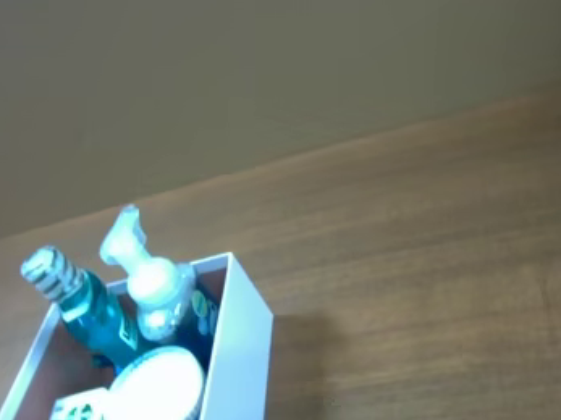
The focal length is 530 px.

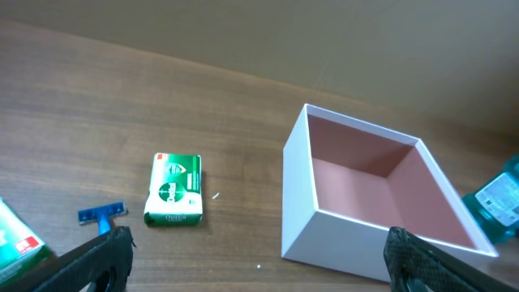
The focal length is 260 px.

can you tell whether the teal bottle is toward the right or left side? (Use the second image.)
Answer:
right
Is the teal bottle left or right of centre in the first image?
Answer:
left
